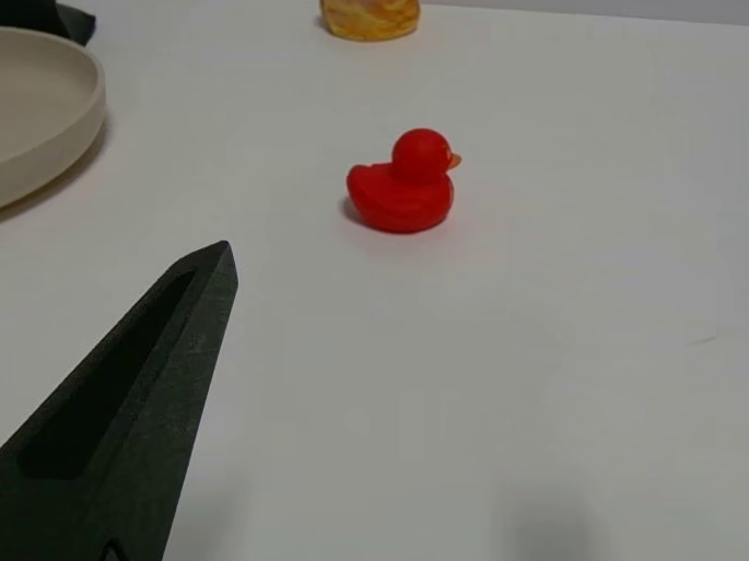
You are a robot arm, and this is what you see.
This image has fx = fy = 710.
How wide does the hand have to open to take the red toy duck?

5.2 cm.

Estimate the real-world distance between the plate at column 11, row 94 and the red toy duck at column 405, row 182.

26.3 cm.

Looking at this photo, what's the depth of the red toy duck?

33.9 cm.

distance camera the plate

42.3 cm.

